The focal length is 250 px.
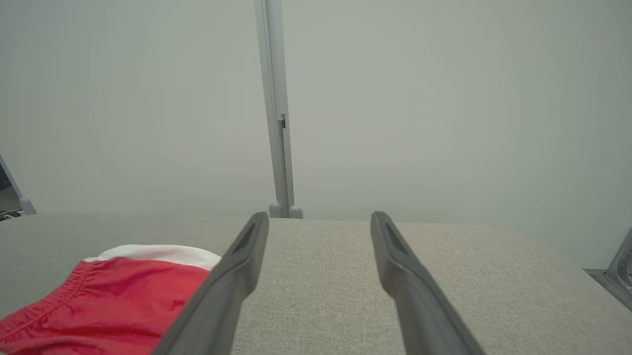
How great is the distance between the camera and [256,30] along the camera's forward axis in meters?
0.612

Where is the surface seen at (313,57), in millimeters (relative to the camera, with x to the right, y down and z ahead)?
(-5, -278, 605)

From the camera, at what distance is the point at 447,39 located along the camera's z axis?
55.7cm

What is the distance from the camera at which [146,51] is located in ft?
2.157

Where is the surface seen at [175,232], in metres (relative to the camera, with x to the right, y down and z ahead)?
(-0.227, 0.089, 0.402)

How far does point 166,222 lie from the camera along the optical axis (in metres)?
0.440

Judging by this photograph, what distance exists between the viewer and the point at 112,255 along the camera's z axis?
243mm

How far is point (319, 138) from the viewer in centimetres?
67.4

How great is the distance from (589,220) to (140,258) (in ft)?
3.322

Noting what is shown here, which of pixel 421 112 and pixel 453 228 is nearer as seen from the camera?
pixel 453 228

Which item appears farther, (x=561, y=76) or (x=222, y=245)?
(x=561, y=76)

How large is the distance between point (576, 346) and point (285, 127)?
2.088ft

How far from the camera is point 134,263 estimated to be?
0.244 meters

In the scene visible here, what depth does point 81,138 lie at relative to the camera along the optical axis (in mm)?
773

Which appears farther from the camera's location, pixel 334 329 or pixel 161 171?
pixel 161 171

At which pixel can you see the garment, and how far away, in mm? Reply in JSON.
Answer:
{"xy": [105, 298], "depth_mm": 221}

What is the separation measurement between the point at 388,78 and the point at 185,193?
26.77 inches

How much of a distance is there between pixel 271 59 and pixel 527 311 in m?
0.659
